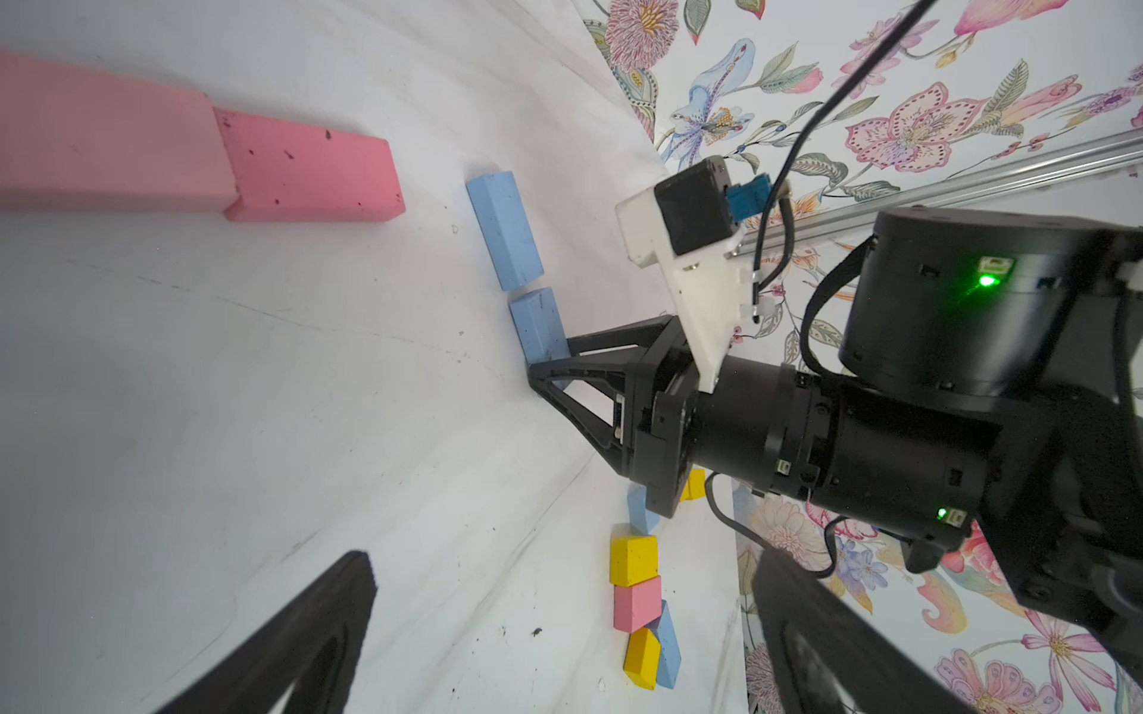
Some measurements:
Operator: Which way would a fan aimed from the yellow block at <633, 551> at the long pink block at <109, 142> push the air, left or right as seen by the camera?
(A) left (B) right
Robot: (A) left
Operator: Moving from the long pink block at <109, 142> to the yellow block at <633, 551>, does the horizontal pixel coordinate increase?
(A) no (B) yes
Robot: (B) yes
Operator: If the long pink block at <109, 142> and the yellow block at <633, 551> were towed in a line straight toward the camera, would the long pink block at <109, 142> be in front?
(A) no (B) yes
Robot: (B) yes
